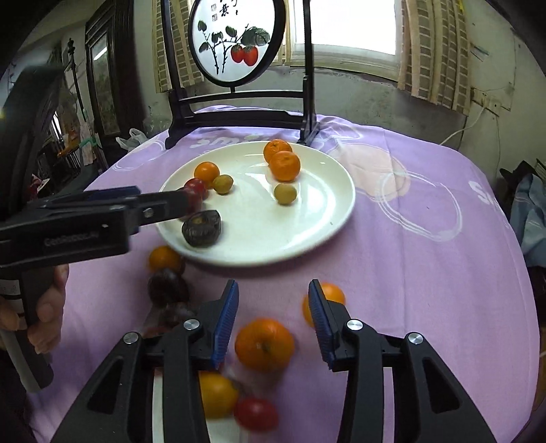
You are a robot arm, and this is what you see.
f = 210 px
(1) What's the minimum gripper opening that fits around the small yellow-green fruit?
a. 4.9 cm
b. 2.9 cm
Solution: b.
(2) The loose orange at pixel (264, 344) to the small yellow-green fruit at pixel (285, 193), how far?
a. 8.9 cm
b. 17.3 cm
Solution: b.
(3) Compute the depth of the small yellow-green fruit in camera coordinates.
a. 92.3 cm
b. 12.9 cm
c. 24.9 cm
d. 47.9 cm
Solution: c.
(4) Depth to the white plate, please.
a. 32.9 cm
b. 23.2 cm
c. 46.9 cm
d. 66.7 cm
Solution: b.
